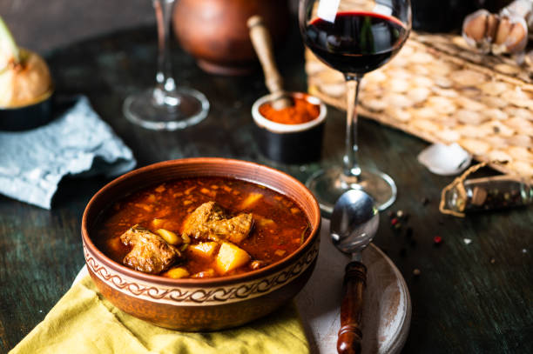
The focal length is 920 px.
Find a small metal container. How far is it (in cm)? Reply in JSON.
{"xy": [290, 134], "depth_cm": 85.2}
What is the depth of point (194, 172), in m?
0.710
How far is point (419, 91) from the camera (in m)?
0.893
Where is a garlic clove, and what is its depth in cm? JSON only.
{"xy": [475, 27], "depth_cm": 82.5}
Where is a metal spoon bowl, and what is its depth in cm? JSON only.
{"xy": [354, 221], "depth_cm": 72.4}
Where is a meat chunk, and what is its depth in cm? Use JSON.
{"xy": [217, 224], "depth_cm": 64.8}
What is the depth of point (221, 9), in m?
0.980
